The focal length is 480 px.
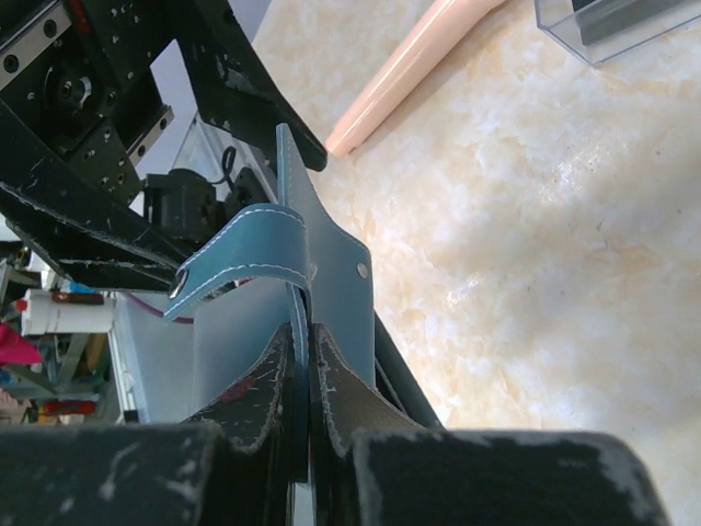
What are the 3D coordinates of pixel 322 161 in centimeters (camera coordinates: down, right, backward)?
(-5.2, -1.5, -24.2)

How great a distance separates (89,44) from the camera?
178 mm

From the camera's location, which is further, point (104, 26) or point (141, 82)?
point (141, 82)

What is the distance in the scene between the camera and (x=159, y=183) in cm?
46.1

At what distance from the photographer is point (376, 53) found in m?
0.462

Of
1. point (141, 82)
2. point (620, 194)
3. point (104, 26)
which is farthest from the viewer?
point (620, 194)

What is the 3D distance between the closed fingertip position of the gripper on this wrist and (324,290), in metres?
0.022

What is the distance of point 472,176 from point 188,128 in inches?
22.05

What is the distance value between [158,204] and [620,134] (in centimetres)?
38.9

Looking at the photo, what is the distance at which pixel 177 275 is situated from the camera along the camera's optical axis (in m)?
0.127

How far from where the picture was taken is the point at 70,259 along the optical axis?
188 millimetres

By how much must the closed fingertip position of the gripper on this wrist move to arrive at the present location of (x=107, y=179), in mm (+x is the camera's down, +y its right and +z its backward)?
(-60, -96, -59)

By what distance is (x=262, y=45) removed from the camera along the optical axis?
62.8 centimetres

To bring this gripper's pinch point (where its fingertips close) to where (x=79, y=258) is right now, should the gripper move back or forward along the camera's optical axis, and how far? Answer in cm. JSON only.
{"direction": "forward", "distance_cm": 4.0}

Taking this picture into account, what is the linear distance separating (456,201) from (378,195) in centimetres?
8.7

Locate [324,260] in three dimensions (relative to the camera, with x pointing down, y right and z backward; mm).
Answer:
(-1, -9, -169)

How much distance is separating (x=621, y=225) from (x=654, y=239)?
0.019m

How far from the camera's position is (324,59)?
52.2 cm

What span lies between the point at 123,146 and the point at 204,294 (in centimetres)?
12.9

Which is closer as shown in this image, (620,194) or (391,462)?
(391,462)

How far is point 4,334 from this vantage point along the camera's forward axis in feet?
7.940

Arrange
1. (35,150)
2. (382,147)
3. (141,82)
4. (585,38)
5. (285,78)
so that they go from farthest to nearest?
1. (285,78)
2. (382,147)
3. (585,38)
4. (141,82)
5. (35,150)

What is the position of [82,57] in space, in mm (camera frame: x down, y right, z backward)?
(-83, -109, -184)

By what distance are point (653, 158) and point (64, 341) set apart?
3.792 m

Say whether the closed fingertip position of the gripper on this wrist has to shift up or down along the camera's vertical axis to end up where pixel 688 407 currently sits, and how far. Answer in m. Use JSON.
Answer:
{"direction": "down", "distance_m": 0.054}

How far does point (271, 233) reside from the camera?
0.117 metres

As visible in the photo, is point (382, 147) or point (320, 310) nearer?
point (320, 310)
